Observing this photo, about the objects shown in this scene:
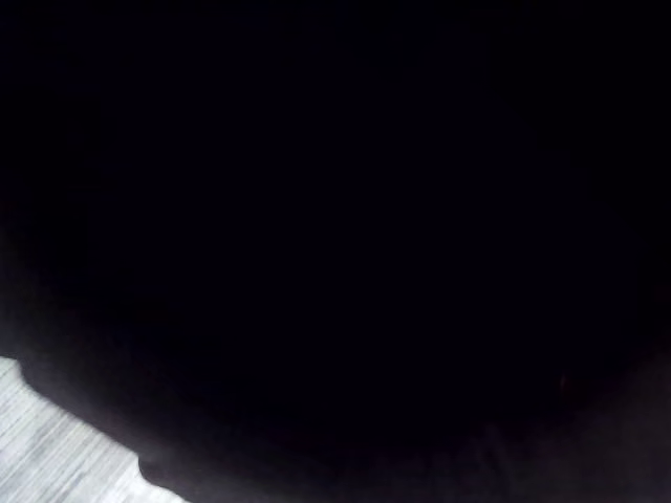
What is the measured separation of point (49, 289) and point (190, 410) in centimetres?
3.3

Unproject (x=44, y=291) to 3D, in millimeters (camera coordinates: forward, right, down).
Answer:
(54, -51, 5)

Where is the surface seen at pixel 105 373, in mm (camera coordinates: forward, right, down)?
(50, -37, 18)

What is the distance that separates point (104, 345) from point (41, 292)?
1.5cm

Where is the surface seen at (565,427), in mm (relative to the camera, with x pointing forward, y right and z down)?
(50, 35, 26)

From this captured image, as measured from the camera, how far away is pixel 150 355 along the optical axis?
5.5 centimetres

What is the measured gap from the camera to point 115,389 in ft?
0.159

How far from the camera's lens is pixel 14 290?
2.05 inches

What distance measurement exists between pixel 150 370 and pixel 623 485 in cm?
7.1

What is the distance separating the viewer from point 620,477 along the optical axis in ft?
0.141

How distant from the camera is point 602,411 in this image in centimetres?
4.9

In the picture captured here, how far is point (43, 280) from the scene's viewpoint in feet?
0.181

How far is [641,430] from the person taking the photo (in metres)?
0.048

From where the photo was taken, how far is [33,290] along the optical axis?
0.175 feet

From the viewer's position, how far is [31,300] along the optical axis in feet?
0.171
